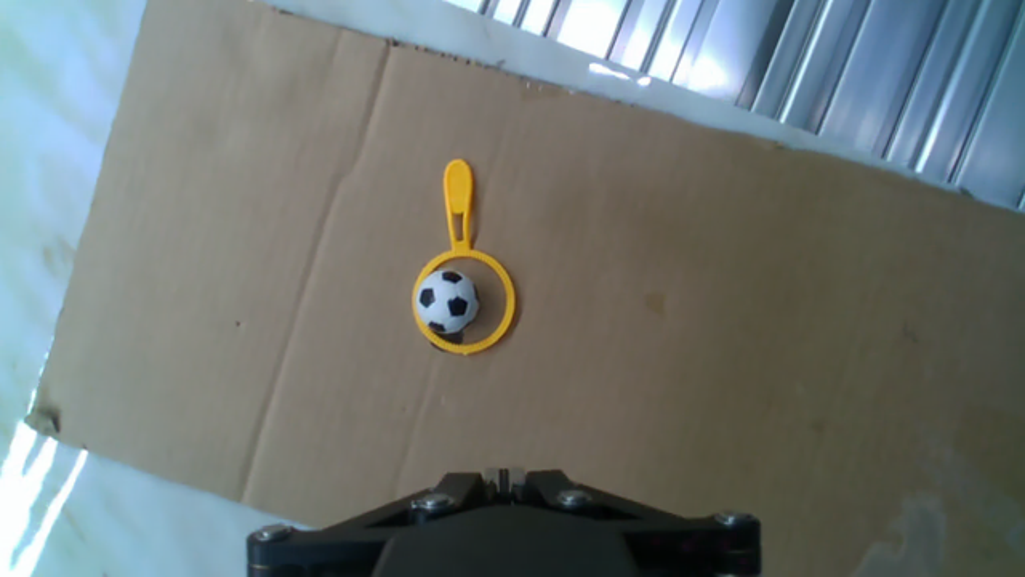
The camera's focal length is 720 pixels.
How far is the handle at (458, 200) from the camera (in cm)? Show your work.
Physical span ≈ 5.2 cm
Edges: (458, 159), (458, 249)
Apparent span = 249 − 159 = 90 px
Distance from the camera = focal length × physical span ÷ apparent span = 720 × 5.2 ÷ 90 = 41.6 cm
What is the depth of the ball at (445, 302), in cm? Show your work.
Physical span ≈ 3.4 cm
Edges: (425, 323), (469, 279)
Apparent span = √((469 − 425)² + (323 − 279)²) = 62 px
Distance from the camera = focal length × physical span ÷ apparent span = 720 × 3.4 ÷ 62 = 39.5 cm
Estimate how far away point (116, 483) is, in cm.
44.1
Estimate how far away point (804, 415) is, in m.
0.404
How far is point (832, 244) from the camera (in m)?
0.403
